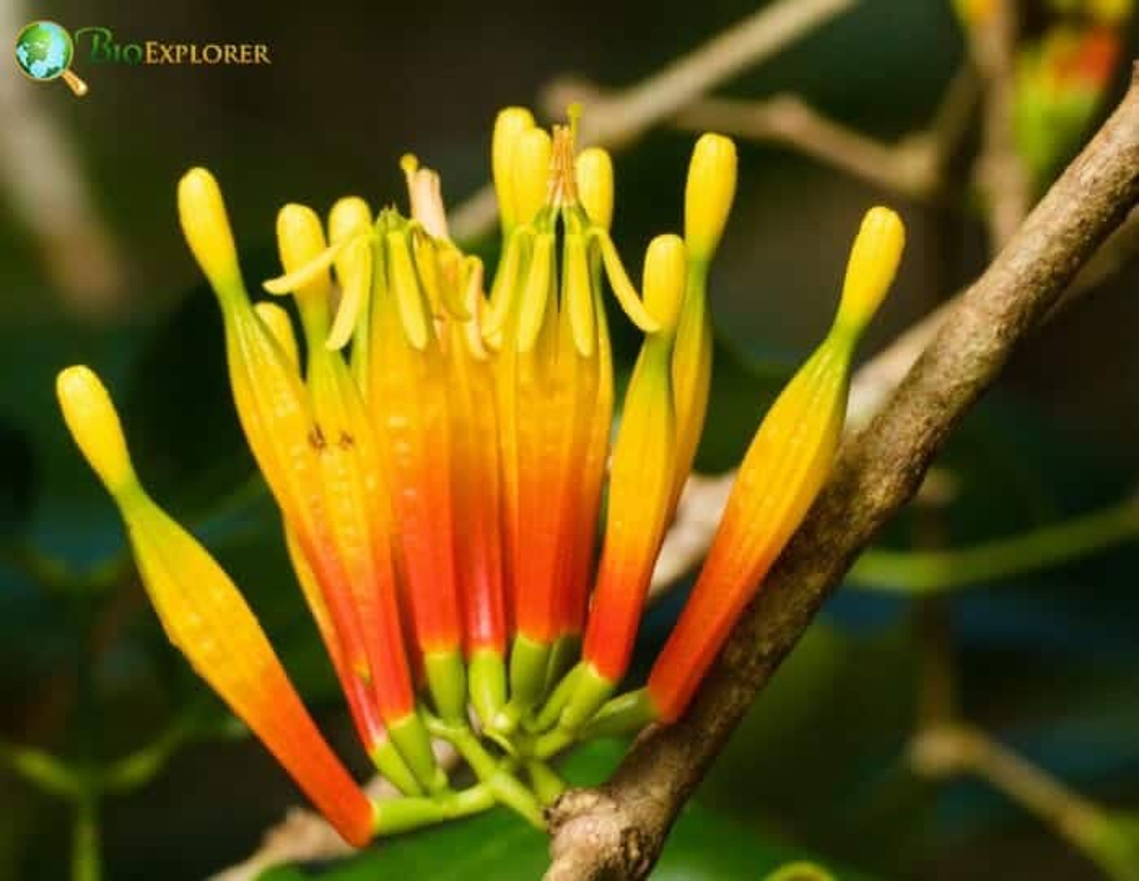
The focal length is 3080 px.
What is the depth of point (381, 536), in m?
0.21
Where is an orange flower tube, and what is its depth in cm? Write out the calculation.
Pixel: (357, 494)
Opposite edges: (293, 206), (430, 787)
Size in the image = √((430 − 293)² + (787 − 206)²) = 597 px
Real size ≈ 4.1 cm
Distance = focal length × real size ÷ size in the image = 3080 × 4.1 ÷ 597 = 21.2 cm
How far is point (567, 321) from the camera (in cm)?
21.1
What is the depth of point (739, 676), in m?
0.21
